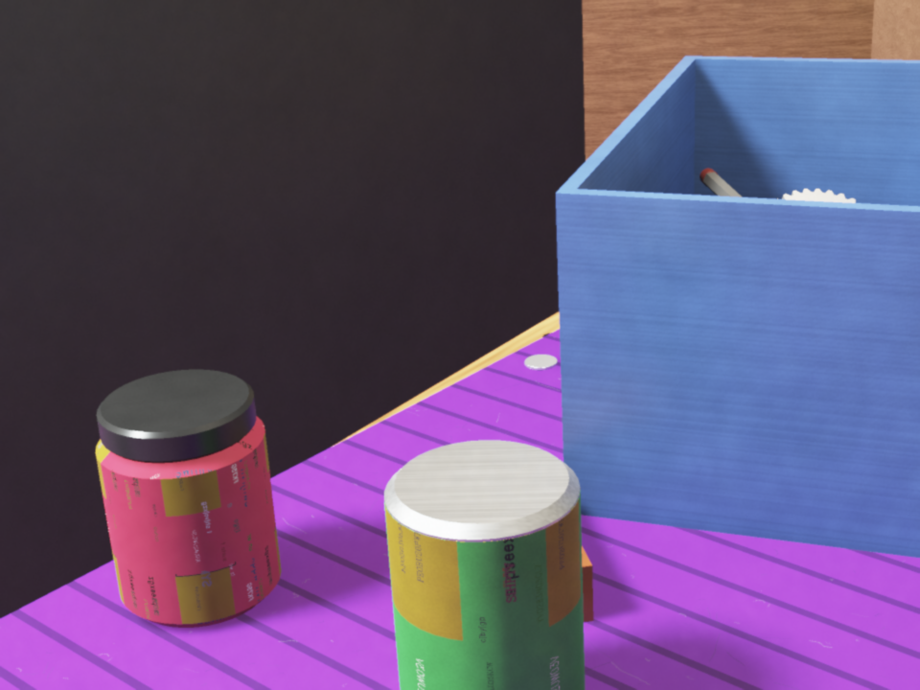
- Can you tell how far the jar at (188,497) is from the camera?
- The image puts the jar at (188,497) at a depth of 63 cm.
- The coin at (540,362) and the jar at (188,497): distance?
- A straight line from the coin at (540,362) to the jar at (188,497) would be 33 cm long.
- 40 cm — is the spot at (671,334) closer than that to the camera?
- no
